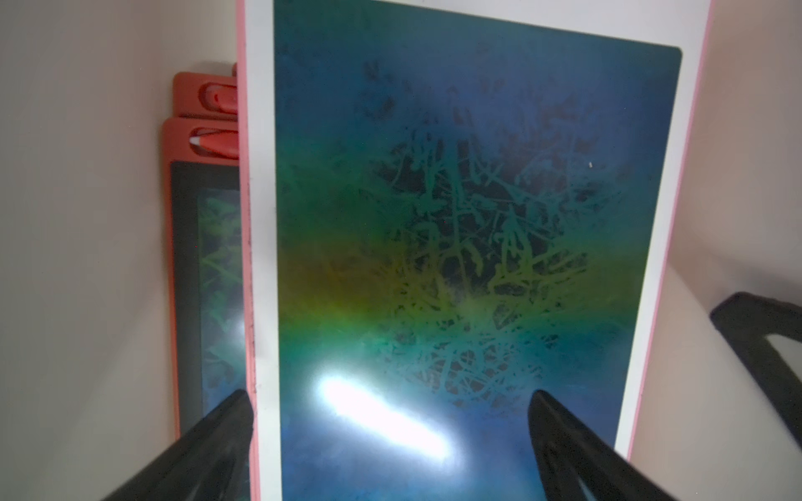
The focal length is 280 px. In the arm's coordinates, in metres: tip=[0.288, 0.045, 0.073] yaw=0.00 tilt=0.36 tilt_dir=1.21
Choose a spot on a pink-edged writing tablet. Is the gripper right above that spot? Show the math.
Pink-edged writing tablet: at (455, 173)
Spot straight below the gripper: (387, 357)
Offset right in the image ≈ 0.029 m
Offset up in the image ≈ 0.076 m
Image right, in the arm's axes = (cos(yaw), sin(yaw)) = (cos(0.00), sin(0.00)) = (1.000, 0.000)
Image up, in the arm's axes = (-sin(yaw), cos(yaw)) = (0.000, 1.000)
Move = offset right × image right + offset up × image up = 0.029 × (1.000, 0.000) + 0.076 × (0.000, 1.000) = (0.029, 0.076) m
New position = tip + move = (0.288, 0.045) + (0.029, 0.076) = (0.317, 0.121) m
Length of the move = √(0.029² + 0.076²) = 0.081 m
Lined up (within 0.02 m)? 0.081 ≥ 0.02, so no
